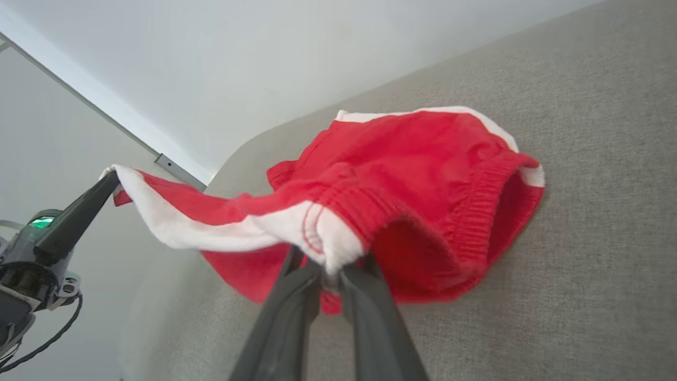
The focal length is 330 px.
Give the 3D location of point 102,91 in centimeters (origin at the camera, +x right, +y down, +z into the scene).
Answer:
(-75.5, -31.5, 102.2)

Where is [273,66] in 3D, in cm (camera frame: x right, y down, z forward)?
(-14.3, -27.4, 71.6)

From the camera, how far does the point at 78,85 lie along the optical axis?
1.016 metres

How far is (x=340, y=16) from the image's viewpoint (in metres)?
0.569

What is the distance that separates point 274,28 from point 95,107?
0.846 metres

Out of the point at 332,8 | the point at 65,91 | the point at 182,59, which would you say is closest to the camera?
the point at 332,8

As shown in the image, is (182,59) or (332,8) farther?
(182,59)

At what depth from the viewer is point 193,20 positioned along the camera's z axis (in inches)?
26.53

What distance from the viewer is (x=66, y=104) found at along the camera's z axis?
41.09 inches

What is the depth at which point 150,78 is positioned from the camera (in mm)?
889

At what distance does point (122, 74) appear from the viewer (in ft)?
2.993

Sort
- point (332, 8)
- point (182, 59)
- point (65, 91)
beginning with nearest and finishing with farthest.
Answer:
point (332, 8) < point (182, 59) < point (65, 91)

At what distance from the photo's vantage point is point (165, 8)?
2.190ft

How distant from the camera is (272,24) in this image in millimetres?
625

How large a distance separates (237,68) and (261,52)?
92 millimetres

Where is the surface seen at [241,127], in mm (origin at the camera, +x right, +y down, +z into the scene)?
(-286, -184, 955)

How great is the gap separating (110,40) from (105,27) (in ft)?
0.145

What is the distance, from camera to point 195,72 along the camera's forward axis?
2.661 ft

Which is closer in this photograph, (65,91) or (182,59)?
(182,59)

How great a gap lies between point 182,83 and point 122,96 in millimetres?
310

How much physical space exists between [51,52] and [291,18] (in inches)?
32.41

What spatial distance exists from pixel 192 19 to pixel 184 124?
1.447 feet
